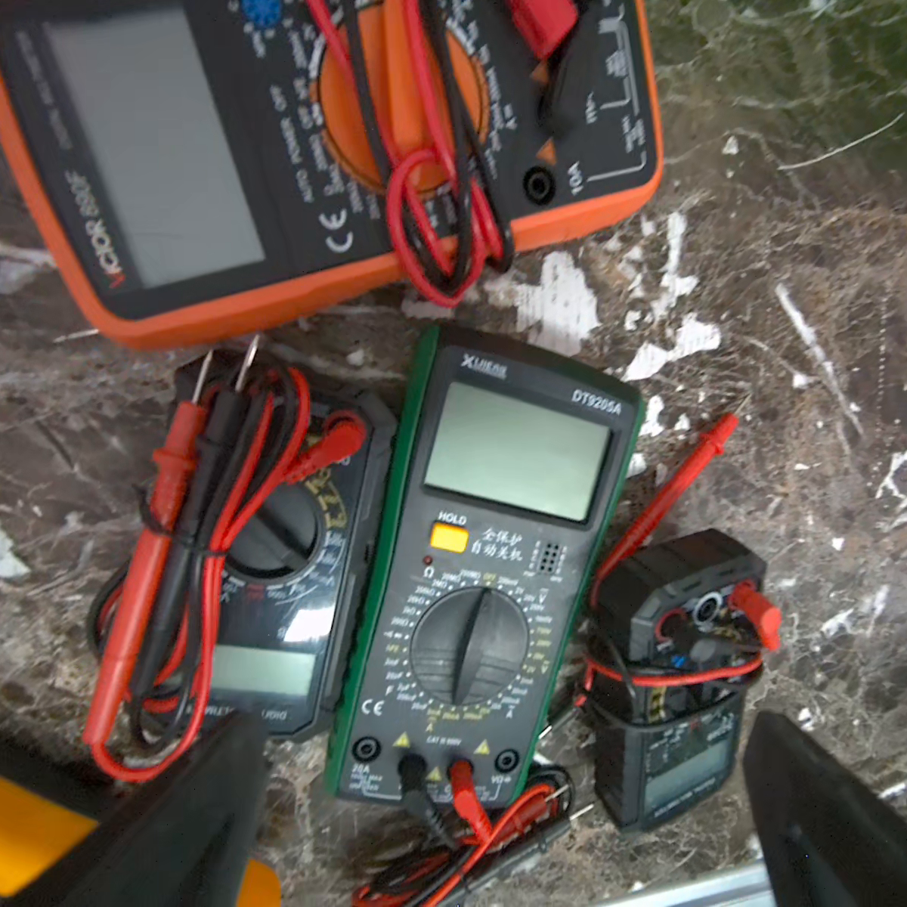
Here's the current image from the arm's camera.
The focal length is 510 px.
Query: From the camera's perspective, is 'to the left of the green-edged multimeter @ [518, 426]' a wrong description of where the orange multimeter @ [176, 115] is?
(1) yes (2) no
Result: (2)
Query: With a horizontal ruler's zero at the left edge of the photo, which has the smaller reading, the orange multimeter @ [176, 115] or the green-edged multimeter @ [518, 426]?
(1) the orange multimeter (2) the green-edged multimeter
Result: (1)
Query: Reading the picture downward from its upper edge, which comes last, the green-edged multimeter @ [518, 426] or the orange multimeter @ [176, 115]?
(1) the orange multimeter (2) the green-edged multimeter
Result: (2)
